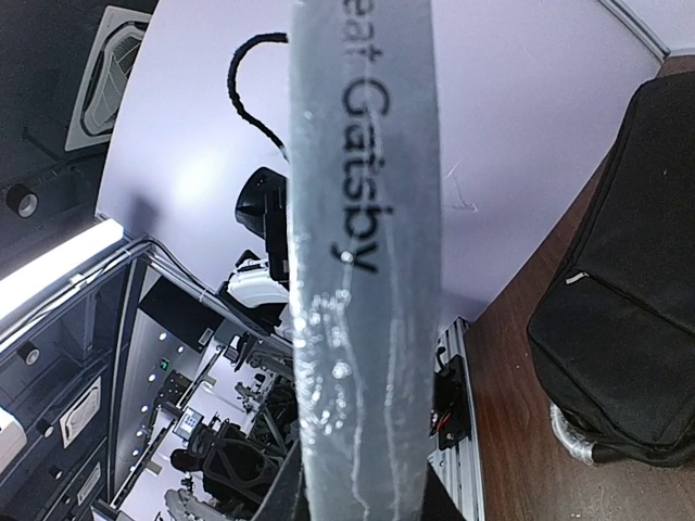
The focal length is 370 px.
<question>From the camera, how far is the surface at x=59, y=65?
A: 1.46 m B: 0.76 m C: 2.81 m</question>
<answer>A</answer>
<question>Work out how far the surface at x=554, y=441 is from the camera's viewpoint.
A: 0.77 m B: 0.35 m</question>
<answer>B</answer>
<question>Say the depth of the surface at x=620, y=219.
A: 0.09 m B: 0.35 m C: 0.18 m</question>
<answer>B</answer>
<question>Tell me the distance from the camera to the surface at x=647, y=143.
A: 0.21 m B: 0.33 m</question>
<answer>B</answer>
